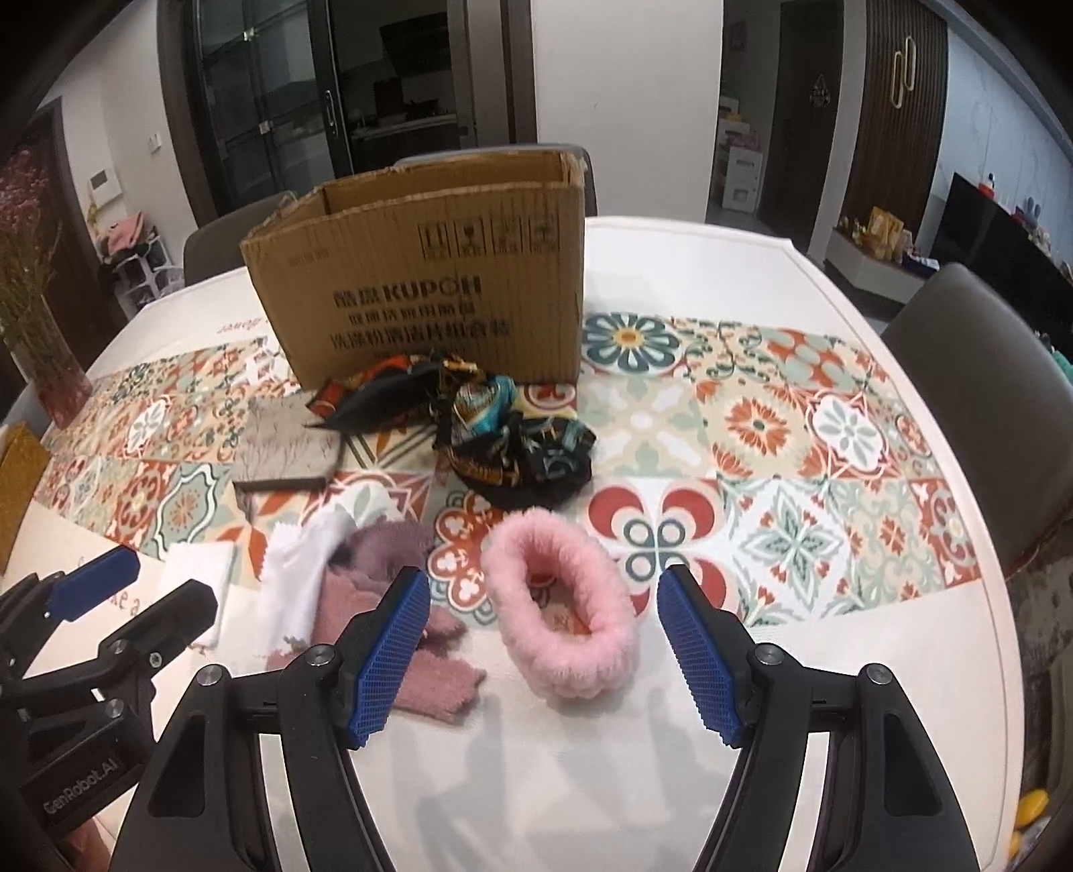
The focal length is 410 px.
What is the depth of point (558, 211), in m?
0.196
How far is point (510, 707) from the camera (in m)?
0.171
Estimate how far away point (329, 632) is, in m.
0.166
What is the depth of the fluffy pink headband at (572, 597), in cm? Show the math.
True span ~ 5.1 cm
Opposite edges: (500, 625), (621, 579)
Span in the image = sqrt((621 - 500)**2 + (625 - 579)**2) = 129 px
Depth = focal length * true span / span in the image = 410 * 5.1 / 129 = 16.2 cm
